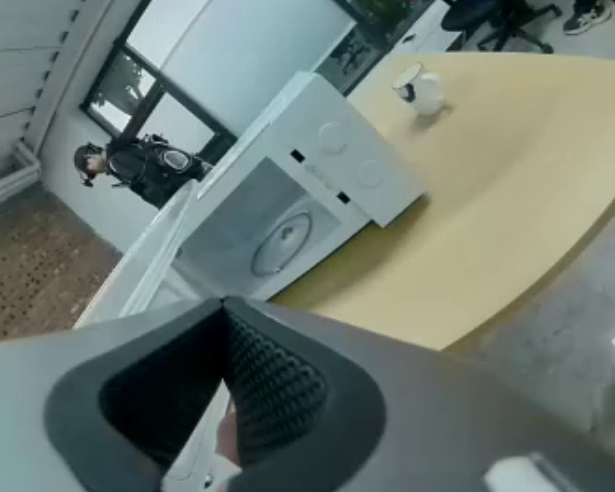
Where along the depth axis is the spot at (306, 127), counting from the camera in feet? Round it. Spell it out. one foot
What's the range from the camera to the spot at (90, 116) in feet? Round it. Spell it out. eight feet
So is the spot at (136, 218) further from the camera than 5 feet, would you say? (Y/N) Y
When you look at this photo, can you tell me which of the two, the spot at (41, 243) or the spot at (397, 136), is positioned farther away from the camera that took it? the spot at (41, 243)
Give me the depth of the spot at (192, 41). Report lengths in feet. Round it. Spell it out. seven feet
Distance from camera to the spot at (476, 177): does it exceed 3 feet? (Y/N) N
